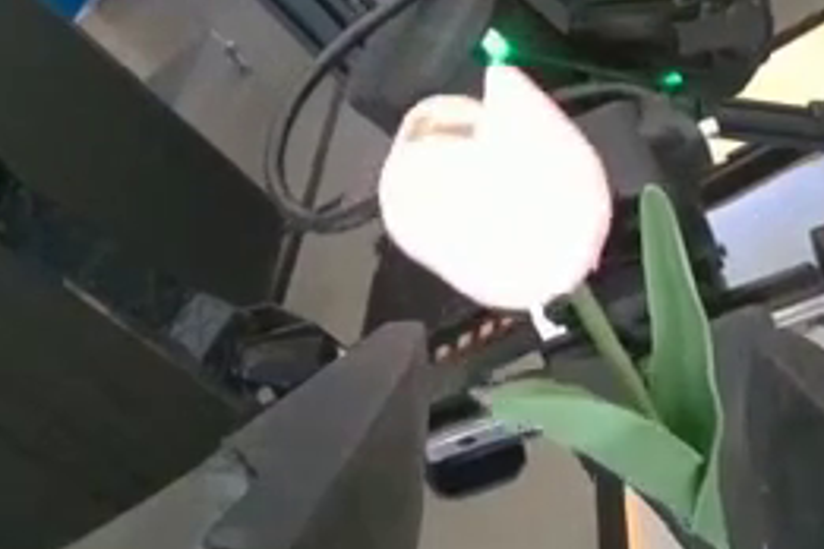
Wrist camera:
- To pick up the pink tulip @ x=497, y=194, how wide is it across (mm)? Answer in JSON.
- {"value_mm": 40}
